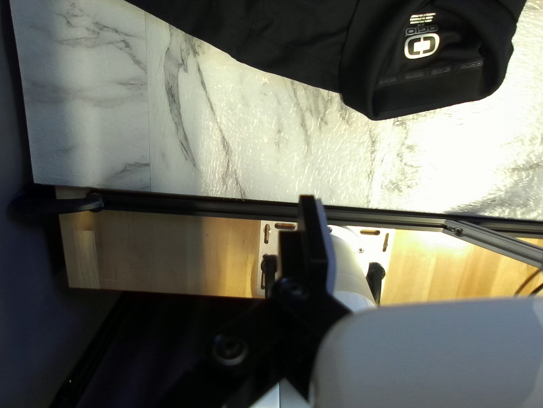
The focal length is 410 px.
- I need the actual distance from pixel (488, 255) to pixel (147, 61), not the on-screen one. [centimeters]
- Roughly 52.5 cm
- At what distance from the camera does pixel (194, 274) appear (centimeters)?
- Roughly 60.3 cm
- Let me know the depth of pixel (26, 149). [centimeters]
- Roughly 53.1 cm
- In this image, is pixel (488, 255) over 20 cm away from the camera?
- Yes
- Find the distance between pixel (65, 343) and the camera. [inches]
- Roughly 27.2 in
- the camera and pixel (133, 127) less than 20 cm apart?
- No
